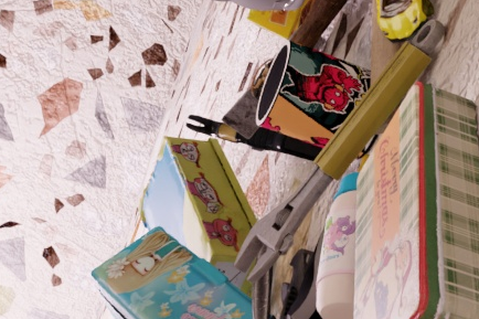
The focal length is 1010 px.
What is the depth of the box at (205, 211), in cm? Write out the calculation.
Endpoints: (153, 168), (254, 223)
True span ≈ 13.3 cm
Span in pixels = √((254 − 153)² + (223 − 168)²) = 115 px
Distance = focal length × true span ÷ span in pixels = 1010 × 13.3 ÷ 115 = 116.8 cm
